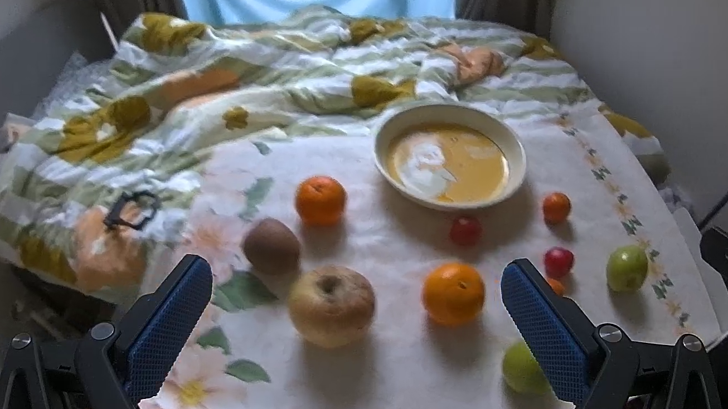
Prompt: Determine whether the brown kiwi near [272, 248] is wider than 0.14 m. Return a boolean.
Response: false

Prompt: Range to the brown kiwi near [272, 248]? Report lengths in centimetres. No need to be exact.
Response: 31 cm

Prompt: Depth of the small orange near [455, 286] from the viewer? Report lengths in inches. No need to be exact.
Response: 10 in

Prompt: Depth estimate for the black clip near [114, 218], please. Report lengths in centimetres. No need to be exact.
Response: 61 cm

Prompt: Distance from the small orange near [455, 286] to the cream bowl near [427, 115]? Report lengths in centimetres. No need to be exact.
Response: 28 cm

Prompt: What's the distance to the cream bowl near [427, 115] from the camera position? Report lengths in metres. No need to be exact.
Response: 0.49 m

